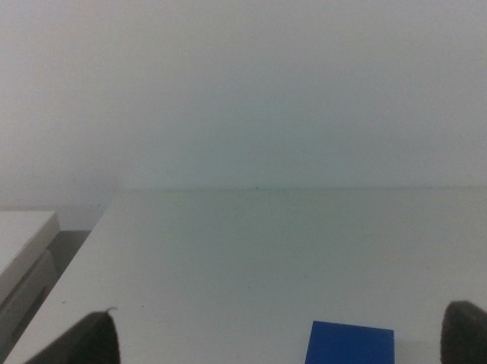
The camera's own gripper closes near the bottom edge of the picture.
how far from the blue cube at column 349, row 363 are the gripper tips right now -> 19.3 centimeters
